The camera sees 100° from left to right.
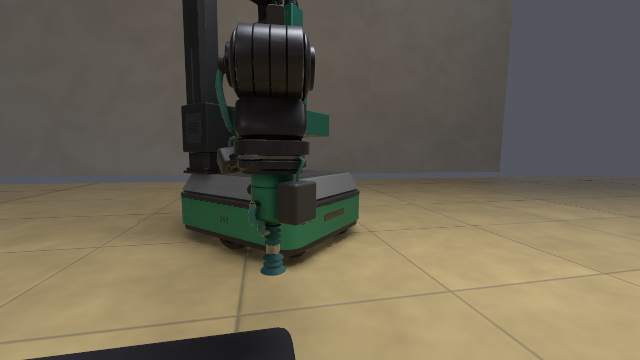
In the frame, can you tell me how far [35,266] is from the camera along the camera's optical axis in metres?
0.784

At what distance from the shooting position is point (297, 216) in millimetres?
229

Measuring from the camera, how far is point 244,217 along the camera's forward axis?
2.779 feet

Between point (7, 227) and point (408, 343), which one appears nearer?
point (408, 343)

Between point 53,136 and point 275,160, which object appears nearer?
point 275,160

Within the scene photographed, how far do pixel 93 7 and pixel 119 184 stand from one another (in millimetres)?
2258

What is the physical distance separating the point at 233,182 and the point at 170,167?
10.165ft

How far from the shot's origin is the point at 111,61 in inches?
128.41

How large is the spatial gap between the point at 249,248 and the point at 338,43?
11.859 feet

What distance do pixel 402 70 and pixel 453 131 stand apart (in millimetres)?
1277

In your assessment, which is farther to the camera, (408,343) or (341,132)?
(341,132)

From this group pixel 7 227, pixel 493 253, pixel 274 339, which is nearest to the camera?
pixel 274 339

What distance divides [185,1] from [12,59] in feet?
12.206

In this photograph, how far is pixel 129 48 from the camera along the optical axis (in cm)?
328.6

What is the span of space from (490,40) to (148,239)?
527.6cm

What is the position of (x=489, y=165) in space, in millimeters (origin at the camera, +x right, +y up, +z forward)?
(2836, 243, 4558)

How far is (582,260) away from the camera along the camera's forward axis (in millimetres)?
865

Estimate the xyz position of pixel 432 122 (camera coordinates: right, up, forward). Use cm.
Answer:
(175.4, 89.7, 424.8)

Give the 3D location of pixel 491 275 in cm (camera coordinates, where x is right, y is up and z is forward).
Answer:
(47.5, -26.4, 75.4)

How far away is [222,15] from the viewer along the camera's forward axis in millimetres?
3461

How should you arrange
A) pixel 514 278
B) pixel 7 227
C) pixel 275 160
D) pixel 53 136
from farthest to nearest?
pixel 53 136
pixel 7 227
pixel 514 278
pixel 275 160

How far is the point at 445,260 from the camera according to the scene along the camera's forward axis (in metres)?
0.855

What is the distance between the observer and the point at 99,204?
5.421 ft
